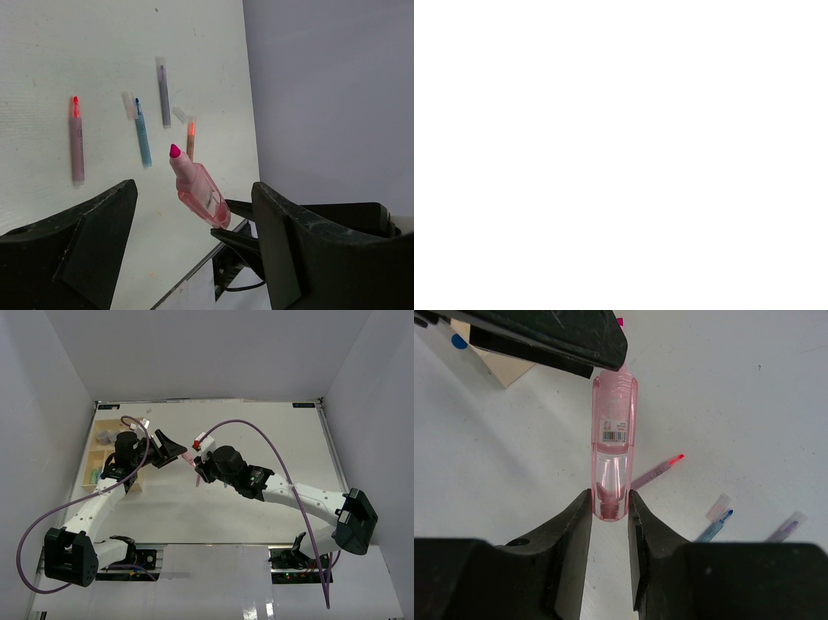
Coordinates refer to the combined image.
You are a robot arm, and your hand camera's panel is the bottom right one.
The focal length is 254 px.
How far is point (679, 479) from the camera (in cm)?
34.5
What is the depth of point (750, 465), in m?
0.35
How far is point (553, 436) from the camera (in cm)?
35.2
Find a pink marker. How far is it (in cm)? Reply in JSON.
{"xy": [613, 413], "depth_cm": 14.1}
